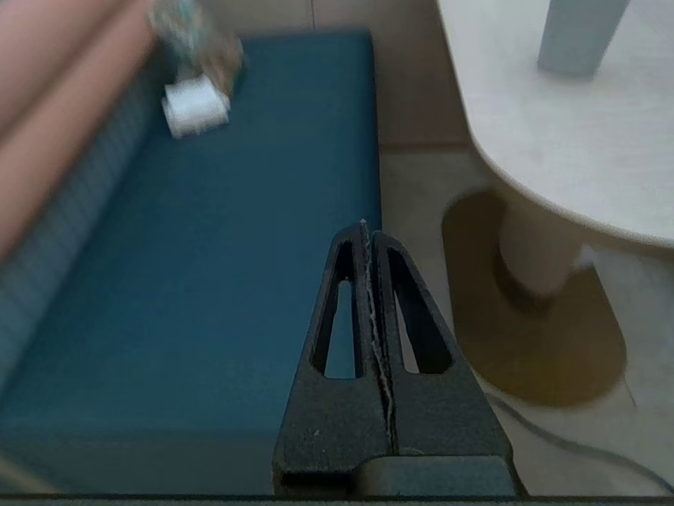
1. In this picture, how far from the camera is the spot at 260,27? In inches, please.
About 53.7 in.
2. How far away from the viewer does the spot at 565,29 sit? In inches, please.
About 17.6 in.
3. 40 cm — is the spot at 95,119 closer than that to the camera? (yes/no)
No.
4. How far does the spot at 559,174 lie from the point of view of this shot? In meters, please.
About 0.369 m.
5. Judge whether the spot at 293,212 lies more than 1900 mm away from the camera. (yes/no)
No.
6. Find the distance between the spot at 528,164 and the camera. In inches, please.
About 15.0 in.
